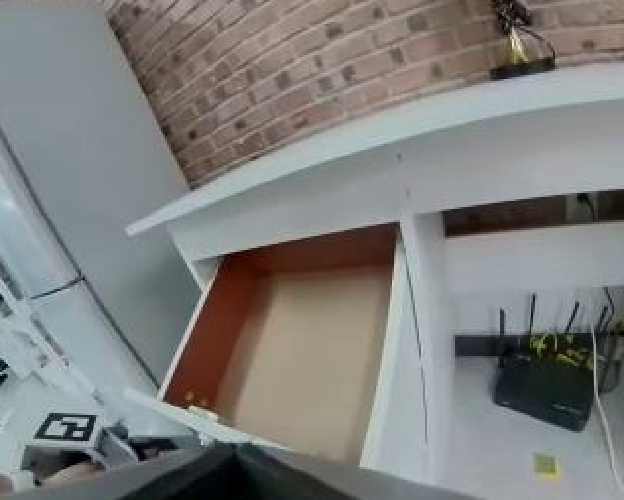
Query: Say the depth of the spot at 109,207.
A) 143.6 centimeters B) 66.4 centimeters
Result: B
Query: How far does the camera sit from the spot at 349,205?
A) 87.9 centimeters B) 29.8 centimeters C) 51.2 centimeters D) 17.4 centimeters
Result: B
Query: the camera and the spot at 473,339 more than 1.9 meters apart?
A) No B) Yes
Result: A
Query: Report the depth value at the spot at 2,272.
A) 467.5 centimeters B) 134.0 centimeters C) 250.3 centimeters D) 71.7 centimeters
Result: D
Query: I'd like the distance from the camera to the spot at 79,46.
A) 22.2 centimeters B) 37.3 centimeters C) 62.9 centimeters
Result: C
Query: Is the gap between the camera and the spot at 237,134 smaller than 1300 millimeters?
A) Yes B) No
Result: A
